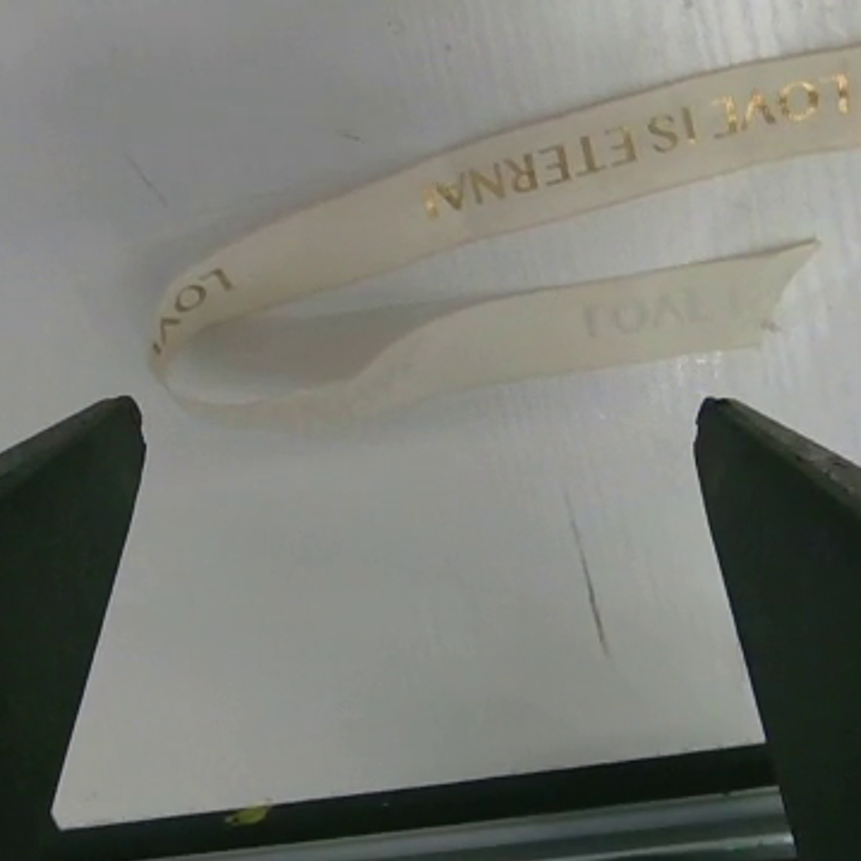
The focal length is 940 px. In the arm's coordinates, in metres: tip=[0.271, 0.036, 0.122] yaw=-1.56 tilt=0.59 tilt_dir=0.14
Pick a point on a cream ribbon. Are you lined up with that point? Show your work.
Cream ribbon: at (699, 128)
Spot straight below the gripper: (457, 256)
Gap right in the image ≈ 0.060 m
Gap up in the image ≈ 0.035 m
Image right, in the arm's axes = (cos(yaw), sin(yaw)) = (cos(-1.56), sin(-1.56)) = (0.011, -1.000)
Image up, in the arm's axes = (-sin(yaw), cos(yaw)) = (1.000, 0.011)
Move = gap right × image right + gap up × image up = 0.060 × (0.011, -1.000) + 0.035 × (1.000, 0.011) = (0.036, -0.060) m
Target = tip + move = (0.271, 0.036) + (0.036, -0.060) = (0.307, -0.024) m
Distance to move = √(0.036² + (-0.060)²) = 0.070 m
Lined up (within 0.02 m)? 0.070 ≥ 0.02, so no
